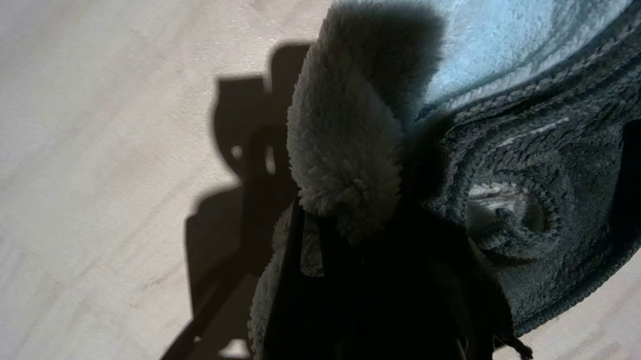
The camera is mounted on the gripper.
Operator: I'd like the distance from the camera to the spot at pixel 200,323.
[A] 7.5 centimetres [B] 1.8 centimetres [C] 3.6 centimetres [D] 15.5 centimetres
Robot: D
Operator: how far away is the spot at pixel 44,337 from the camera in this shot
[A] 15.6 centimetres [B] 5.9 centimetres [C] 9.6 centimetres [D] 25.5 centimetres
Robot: A
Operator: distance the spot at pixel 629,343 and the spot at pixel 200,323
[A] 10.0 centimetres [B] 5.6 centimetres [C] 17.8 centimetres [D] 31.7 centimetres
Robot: C
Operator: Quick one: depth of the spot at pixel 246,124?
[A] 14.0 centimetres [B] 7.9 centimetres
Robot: A
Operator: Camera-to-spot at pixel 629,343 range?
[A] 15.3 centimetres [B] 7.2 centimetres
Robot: A
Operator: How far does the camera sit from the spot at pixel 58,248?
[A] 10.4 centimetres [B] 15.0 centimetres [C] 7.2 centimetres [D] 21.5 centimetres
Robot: B
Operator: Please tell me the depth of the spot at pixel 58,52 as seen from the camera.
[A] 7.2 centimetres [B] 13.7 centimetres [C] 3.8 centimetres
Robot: B
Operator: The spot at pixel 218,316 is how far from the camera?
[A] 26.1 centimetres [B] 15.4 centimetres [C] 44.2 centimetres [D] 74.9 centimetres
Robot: B
